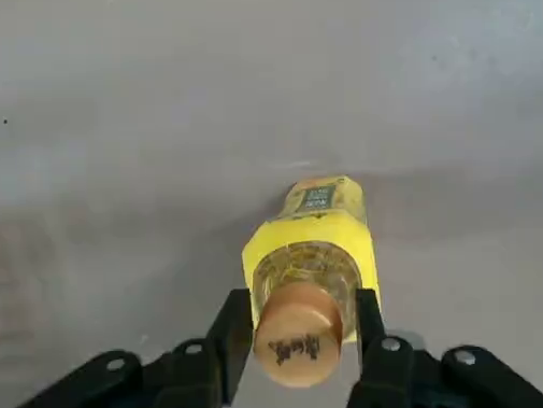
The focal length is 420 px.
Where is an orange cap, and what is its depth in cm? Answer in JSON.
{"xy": [299, 334], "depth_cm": 13.7}
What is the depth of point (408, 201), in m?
0.35
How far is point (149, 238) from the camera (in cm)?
36.5
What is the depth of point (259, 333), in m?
0.14
